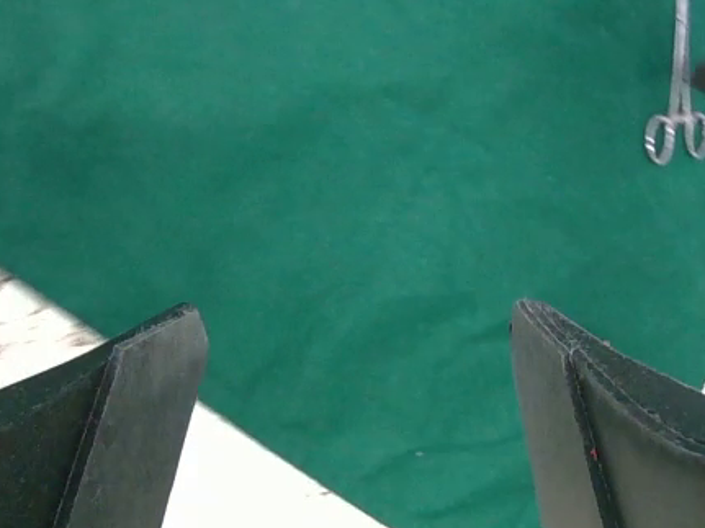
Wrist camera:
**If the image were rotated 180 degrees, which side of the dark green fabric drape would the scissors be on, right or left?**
left

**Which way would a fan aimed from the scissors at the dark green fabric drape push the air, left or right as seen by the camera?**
left

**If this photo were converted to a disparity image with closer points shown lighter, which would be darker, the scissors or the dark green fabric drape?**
the scissors

